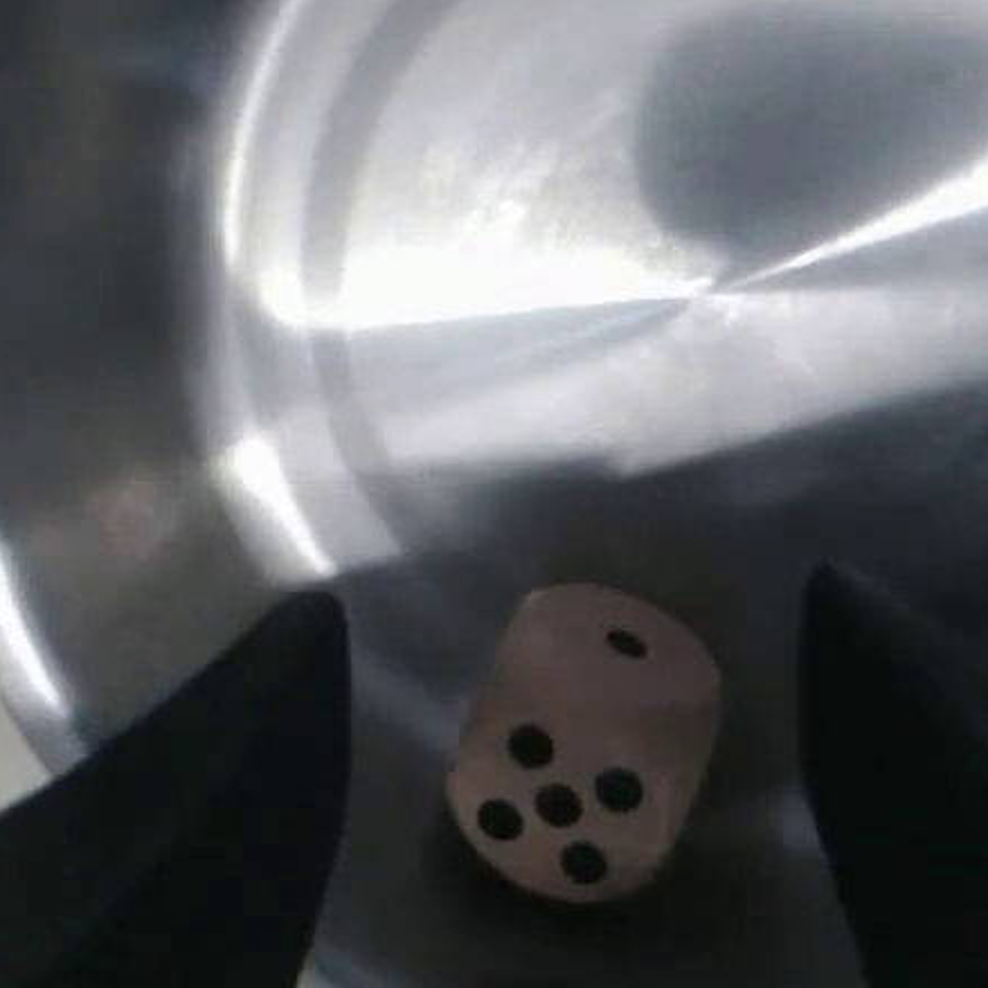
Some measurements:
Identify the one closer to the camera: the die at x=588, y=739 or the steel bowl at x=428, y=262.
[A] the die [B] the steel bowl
A
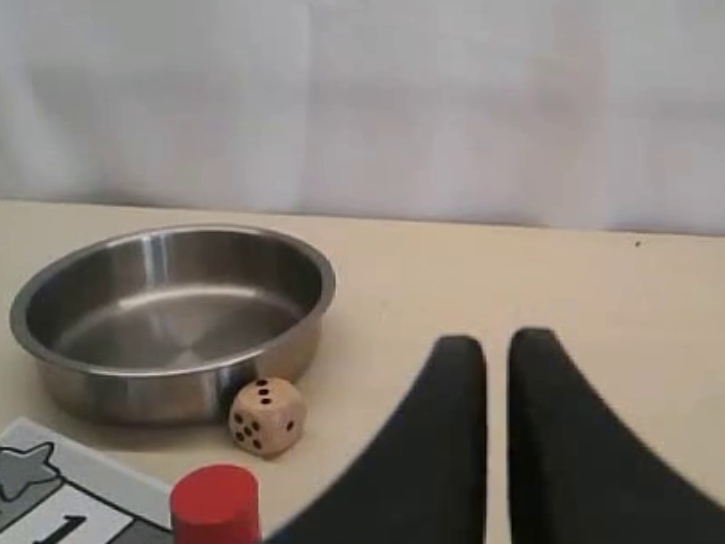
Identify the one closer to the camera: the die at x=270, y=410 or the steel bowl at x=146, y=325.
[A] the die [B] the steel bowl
A
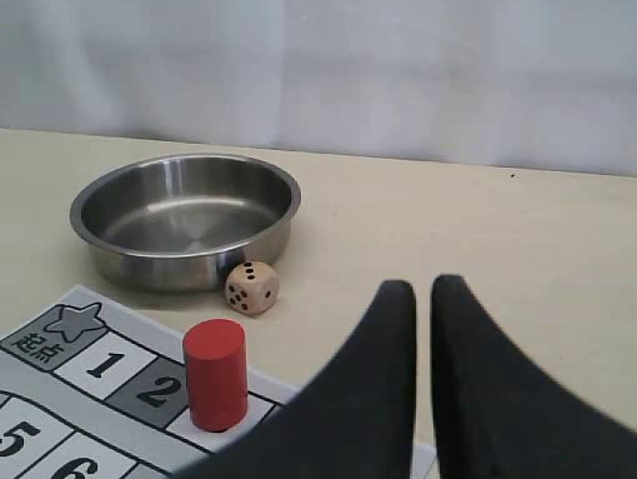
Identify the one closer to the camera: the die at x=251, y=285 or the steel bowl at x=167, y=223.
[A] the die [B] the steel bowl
A
